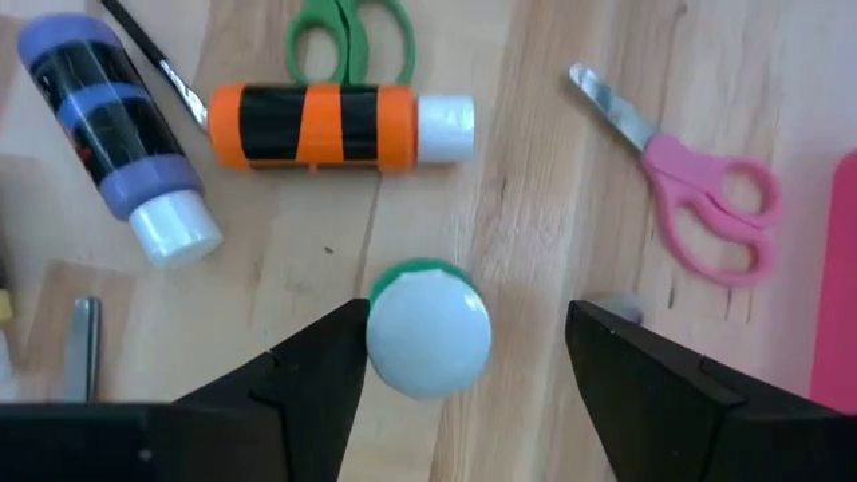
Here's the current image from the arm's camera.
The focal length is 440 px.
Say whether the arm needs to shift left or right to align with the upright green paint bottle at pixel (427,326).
Left for the upright green paint bottle at pixel (427,326).
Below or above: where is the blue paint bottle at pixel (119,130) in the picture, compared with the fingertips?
The blue paint bottle at pixel (119,130) appears above the fingertips in the picture.
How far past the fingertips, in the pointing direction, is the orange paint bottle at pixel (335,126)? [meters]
That'd be 0.072 m.
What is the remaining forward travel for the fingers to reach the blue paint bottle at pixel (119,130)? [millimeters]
67 mm in the pointing direction.
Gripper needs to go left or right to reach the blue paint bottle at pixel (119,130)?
From what I can see, left.
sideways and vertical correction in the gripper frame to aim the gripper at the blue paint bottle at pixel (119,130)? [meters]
In gripper coordinates, pointing the fingers straight at the blue paint bottle at pixel (119,130) calls for a shift of 0.124 m left and 0.039 m up.
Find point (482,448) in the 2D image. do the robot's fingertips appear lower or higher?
In the 2D image, the robot's fingertips appear higher than point (482,448).
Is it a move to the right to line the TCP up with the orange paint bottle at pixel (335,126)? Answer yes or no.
No
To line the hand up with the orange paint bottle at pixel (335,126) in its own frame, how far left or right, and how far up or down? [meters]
The sideways and vertical offset from the gripper's axis to the orange paint bottle at pixel (335,126) is 0.046 m left and 0.040 m up.
